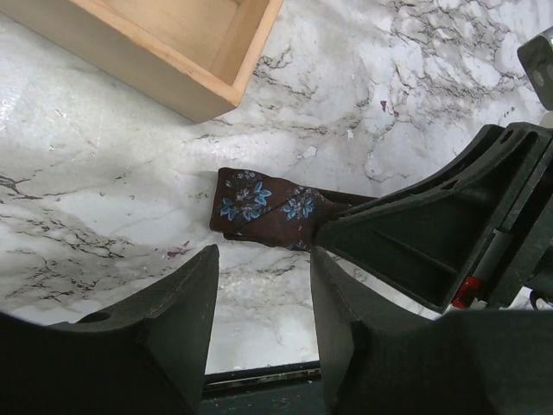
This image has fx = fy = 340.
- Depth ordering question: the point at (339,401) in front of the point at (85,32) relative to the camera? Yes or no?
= Yes.
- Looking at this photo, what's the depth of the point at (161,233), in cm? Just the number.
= 18.9
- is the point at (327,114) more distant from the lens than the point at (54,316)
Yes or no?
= Yes.
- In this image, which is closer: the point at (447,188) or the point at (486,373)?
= point at (486,373)
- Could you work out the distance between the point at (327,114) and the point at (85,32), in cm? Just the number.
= 15.9
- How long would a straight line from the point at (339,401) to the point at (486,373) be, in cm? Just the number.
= 5.9
